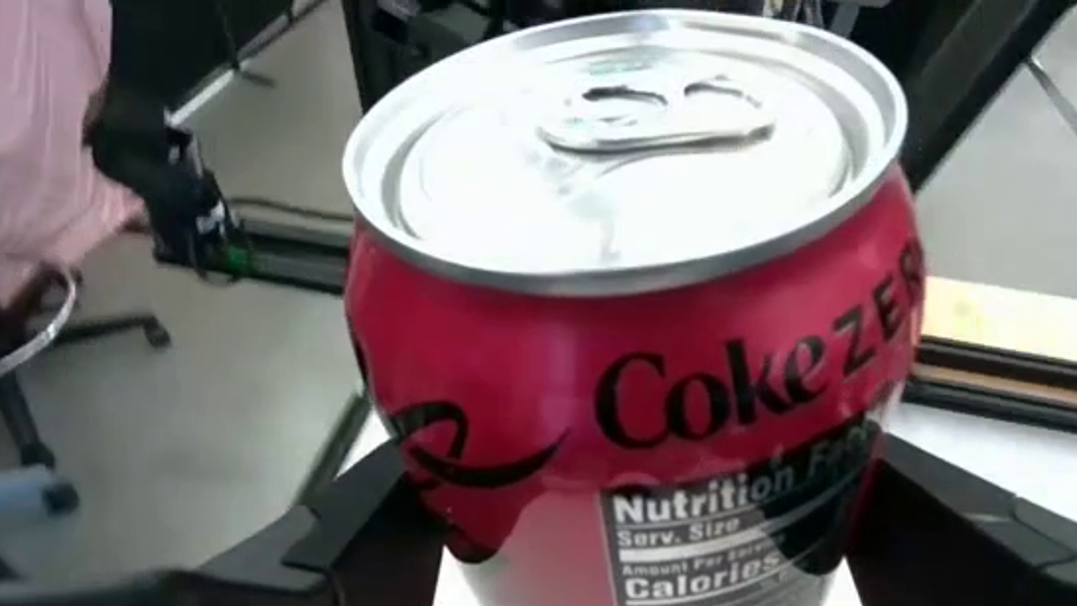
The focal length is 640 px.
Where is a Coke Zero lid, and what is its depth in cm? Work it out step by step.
Pixel: (616, 156)
Opposite edges: (350, 187), (904, 118)
Size in pixels = √((904 − 350)² + (187 − 118)²) = 558 px
True size ≈ 6.0 cm
Depth = focal length × true size / size in pixels = 640 × 6.0 / 558 = 6.9 cm
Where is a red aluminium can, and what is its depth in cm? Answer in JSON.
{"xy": [638, 285], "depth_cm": 5.8}
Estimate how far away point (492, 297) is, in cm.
6.1
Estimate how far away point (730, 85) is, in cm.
7.9
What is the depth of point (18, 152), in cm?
169.4
